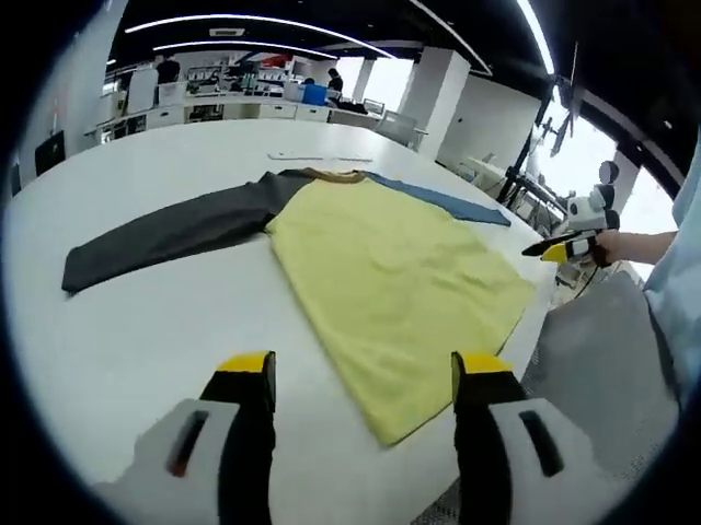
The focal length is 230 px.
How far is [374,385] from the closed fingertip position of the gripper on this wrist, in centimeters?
5.6

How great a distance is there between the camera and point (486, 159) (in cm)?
277.6

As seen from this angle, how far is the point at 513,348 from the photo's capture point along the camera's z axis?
0.21 meters

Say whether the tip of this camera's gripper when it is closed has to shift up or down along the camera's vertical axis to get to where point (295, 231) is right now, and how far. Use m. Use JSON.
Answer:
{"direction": "up", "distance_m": 0.081}

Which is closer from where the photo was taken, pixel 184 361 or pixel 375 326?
pixel 184 361

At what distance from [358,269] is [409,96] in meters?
4.84

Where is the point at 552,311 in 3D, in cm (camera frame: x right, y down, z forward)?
(34.0, 9.6, 29.7)

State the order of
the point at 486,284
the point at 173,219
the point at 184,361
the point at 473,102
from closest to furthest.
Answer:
the point at 184,361, the point at 173,219, the point at 486,284, the point at 473,102

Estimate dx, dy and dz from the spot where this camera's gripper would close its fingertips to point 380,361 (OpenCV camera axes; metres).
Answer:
(0.018, 0.033, 0.047)

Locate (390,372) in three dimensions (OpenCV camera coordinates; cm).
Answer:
(2.3, 9.1, 16.5)

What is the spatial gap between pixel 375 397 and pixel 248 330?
0.11 meters

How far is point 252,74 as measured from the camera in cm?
368.1

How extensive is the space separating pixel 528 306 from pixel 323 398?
32.4 cm

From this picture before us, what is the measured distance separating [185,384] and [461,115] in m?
5.67

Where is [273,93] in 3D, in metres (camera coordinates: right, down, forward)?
(-2.192, -4.080, 4.384)

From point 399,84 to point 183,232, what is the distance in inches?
238.10

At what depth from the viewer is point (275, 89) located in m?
4.43

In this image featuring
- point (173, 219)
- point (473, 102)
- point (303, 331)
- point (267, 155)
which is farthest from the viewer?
point (473, 102)

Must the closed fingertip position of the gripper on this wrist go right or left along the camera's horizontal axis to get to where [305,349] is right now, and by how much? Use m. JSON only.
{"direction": "left", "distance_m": 0.041}

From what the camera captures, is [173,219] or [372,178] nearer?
[173,219]

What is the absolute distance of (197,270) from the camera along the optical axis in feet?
0.60

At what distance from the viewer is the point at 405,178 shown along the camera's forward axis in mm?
574

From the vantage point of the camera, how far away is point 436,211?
0.43 m

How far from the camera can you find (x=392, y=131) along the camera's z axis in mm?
2650

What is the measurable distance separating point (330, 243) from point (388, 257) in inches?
2.83

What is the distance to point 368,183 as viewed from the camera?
0.46m

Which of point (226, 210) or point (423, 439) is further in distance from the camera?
point (226, 210)
